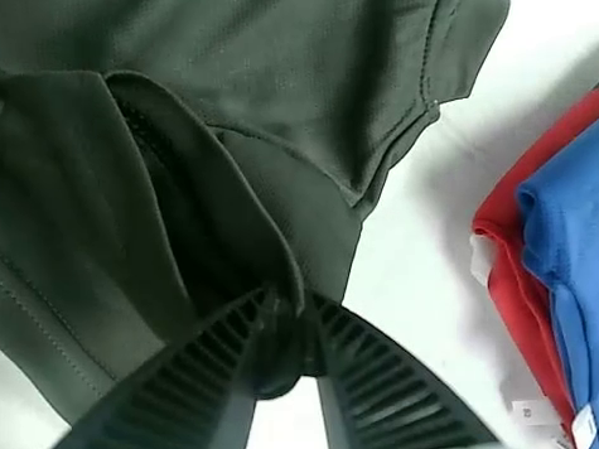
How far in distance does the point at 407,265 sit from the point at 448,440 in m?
0.15

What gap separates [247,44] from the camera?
199 millimetres

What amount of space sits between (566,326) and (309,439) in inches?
3.98

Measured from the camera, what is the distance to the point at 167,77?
187 millimetres

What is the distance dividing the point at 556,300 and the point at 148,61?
0.502ft

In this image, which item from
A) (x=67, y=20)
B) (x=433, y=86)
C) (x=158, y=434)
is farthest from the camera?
(x=433, y=86)

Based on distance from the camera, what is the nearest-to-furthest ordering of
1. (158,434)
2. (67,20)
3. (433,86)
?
(158,434) → (67,20) → (433,86)

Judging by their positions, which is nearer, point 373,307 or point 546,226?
point 546,226

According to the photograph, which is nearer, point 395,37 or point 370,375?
point 370,375

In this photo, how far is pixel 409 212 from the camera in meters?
0.23

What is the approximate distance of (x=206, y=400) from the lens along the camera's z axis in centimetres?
9.5

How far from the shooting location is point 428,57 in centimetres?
21.3

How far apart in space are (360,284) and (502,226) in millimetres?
58

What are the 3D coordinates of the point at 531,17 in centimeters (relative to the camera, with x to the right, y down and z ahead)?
(10.4, -9.3, 25.4)

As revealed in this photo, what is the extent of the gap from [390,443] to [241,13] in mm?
158

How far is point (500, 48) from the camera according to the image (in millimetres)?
248

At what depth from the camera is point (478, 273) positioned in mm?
238

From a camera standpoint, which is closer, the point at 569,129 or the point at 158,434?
the point at 158,434

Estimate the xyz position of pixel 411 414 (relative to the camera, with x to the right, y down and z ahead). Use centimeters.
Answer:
(1.8, 3.0, 9.0)

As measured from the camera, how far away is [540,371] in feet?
0.74

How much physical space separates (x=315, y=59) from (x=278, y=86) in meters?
0.02

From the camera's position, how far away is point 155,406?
9.2 centimetres

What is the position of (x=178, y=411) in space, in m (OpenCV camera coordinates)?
(-0.019, 0.030, 0.092)
